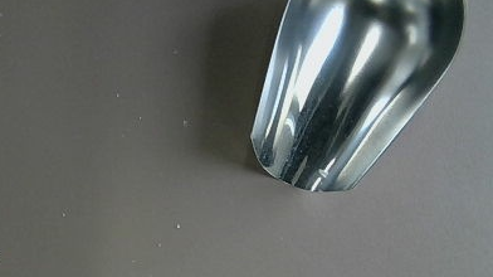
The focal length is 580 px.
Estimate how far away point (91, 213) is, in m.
0.357
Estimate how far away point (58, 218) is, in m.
0.356
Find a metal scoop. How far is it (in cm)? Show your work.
Pixel: (372, 20)
Endpoints: (279, 27), (438, 80)
Size in the image = sqrt((438 - 279)^2 + (80 - 27)^2) = 168 px
Actual size: about 9.4 cm
Distance from the camera = focal length * actual size / size in the image = 580 * 9.4 / 168 = 32.5 cm
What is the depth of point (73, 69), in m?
0.349
